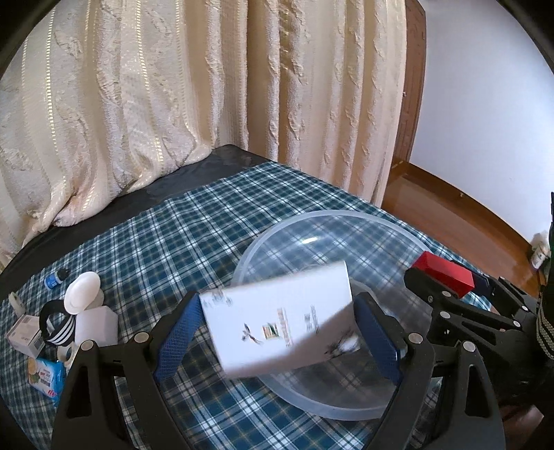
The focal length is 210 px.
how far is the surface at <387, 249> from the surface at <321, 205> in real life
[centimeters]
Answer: About 12.1cm.
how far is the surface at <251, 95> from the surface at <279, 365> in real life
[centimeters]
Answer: About 57.4cm.
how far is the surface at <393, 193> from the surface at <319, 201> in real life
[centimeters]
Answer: About 179.6cm.
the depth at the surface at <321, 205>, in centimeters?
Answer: Around 32.0cm.
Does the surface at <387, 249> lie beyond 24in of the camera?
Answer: No
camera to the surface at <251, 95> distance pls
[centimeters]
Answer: It's about 46.7cm away.
